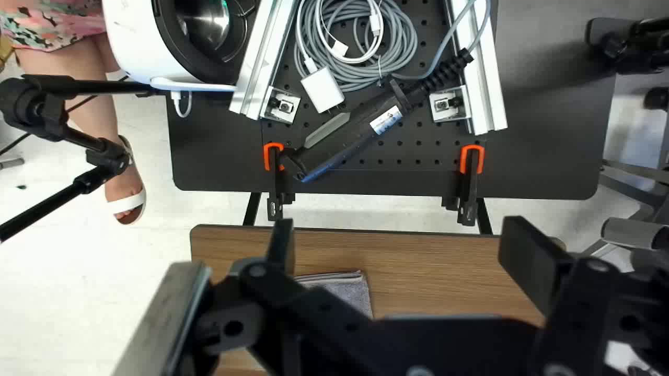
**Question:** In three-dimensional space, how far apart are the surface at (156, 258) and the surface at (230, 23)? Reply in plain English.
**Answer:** About 4.2ft apart.

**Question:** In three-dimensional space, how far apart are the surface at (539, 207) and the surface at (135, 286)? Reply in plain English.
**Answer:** About 5.2ft apart.

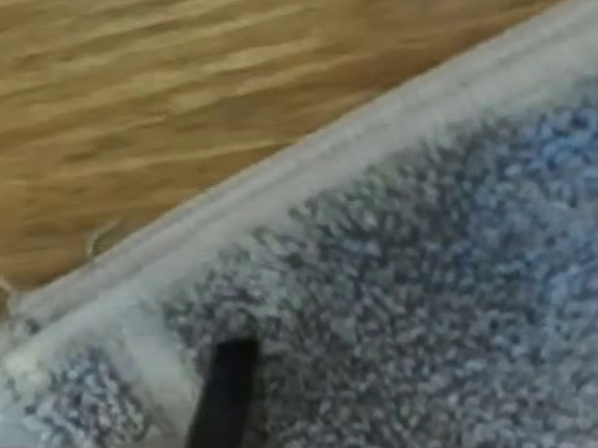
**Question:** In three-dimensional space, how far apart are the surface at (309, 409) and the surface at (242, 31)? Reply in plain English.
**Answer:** About 0.2ft apart.

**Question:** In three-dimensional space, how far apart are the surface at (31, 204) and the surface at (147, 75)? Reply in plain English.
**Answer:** About 0.1ft apart.

